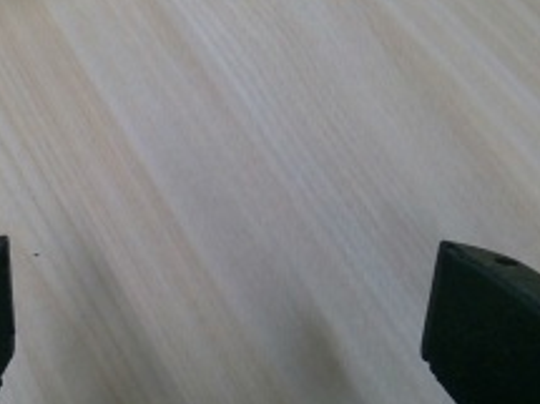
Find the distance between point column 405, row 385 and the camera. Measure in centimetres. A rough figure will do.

Close to 13cm.

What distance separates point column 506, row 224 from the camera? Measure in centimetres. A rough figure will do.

About 15cm.

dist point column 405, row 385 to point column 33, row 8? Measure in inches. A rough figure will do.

Looks like 5in.

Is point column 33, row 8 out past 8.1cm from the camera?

yes

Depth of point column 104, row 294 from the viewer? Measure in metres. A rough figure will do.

0.12m or so.

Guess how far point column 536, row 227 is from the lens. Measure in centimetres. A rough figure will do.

About 15cm from the camera.

